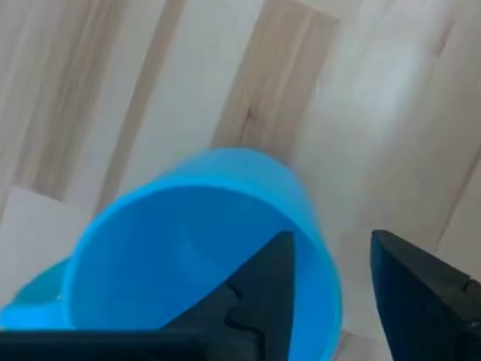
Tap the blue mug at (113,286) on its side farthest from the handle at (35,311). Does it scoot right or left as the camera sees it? Left.
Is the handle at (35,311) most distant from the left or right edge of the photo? Right.
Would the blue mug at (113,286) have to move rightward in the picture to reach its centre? Yes.
